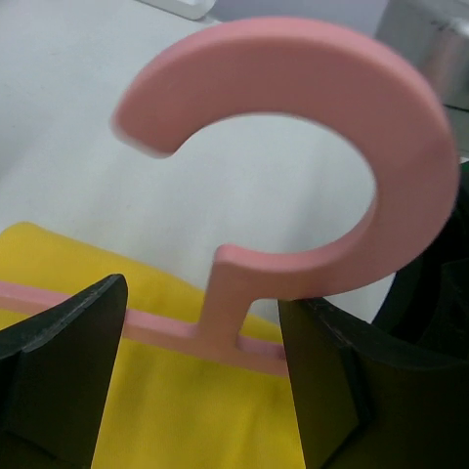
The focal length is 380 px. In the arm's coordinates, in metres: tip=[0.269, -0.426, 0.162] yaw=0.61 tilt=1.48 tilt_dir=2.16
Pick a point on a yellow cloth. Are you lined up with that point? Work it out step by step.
Yellow cloth: pixel (182, 410)
Where the gripper would land, going straight down: (167, 368)
Error right in the picture: about 0.011 m
Error up in the picture: about -0.024 m
Picture right, in the arm's axes = (cos(yaw), sin(yaw)) = (cos(0.61), sin(0.61)) = (0.820, 0.573)
Picture up, in the arm's axes = (-sin(yaw), cos(yaw)) = (-0.573, 0.820)
Move = error right * picture right + error up * picture up = 0.011 * (0.820, 0.573) + (-0.024) * (-0.573, 0.820) = (0.023, -0.013) m
Target = tip + move = (0.269, -0.426) + (0.023, -0.013) = (0.292, -0.439) m
Distance to move = sqrt(0.023^2 + (-0.013)^2) = 0.026 m
Lined up (within 0.02 m)? 0.026 >= 0.02, so no
